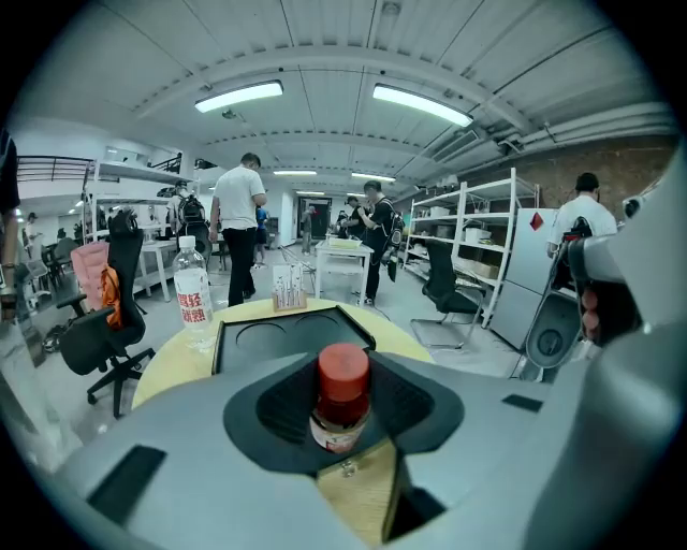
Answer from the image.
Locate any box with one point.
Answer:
(281, 336)
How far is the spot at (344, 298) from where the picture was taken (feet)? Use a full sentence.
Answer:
The distance from the camera to the spot at (344, 298) is 7.5 ft.
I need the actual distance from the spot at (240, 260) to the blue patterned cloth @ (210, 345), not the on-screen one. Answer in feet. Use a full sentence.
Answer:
I can't tell, because I don't see any blue patterned cloth.
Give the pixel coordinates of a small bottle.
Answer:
(341, 399)
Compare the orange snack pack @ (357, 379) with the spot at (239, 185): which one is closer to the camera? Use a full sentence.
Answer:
I can't find the orange snack pack in this picture.
